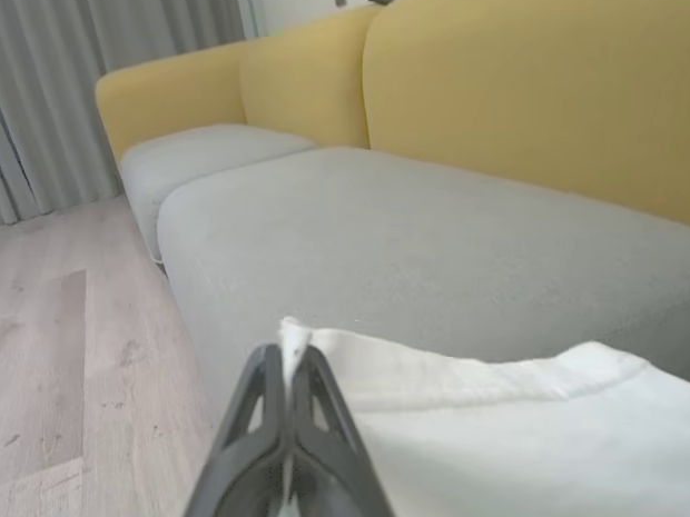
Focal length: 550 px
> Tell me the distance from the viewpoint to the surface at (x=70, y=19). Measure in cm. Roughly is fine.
The camera is 293cm from the surface at (x=70, y=19).
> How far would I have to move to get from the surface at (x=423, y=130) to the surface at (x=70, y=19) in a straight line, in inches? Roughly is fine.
About 101in.
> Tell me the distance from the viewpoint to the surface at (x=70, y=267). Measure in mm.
Looks like 2022mm.
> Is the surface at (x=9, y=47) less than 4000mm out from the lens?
Yes.
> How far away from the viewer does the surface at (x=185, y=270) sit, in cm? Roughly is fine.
Depth: 92cm.
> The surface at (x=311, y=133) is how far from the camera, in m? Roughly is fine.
It's 1.81m away.
